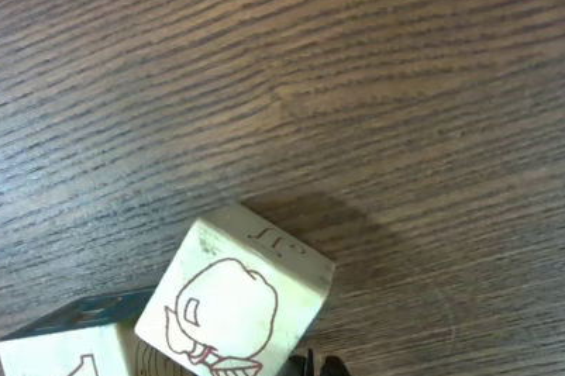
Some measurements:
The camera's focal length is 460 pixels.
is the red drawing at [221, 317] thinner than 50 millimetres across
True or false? True
